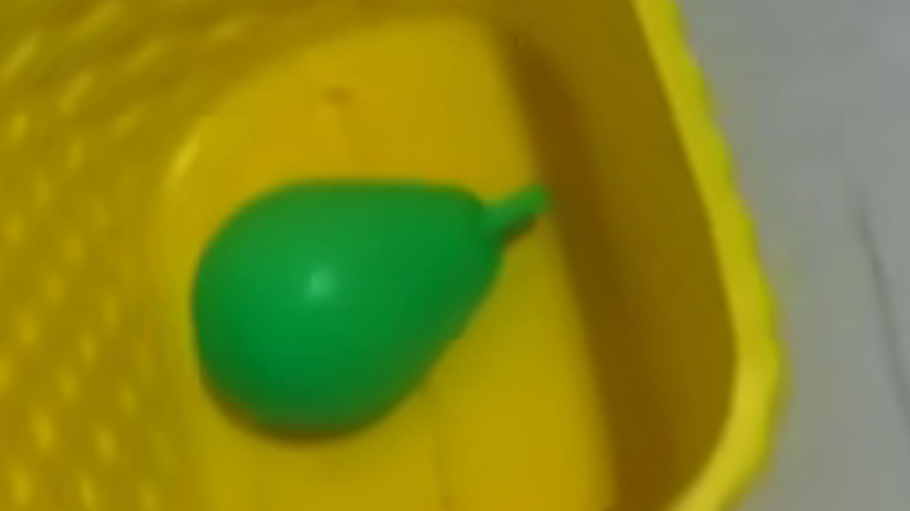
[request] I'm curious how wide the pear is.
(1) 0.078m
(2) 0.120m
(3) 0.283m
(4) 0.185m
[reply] 1
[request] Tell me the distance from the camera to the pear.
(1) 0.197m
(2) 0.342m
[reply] 2
